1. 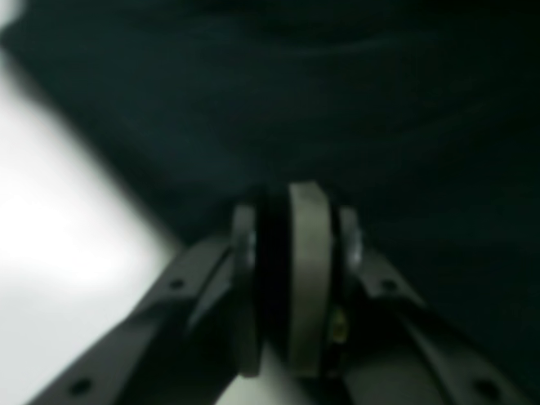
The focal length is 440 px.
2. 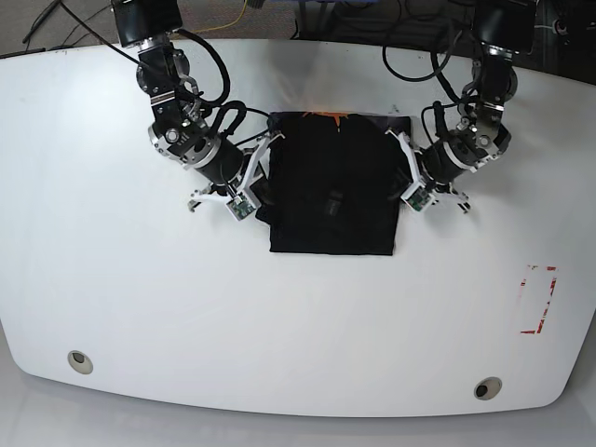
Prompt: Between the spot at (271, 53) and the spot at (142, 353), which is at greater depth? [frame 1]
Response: The spot at (271, 53).

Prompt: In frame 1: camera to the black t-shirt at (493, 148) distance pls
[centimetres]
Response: 13.5 cm.

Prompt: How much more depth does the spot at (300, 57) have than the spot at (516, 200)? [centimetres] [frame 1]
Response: 2.3 cm.

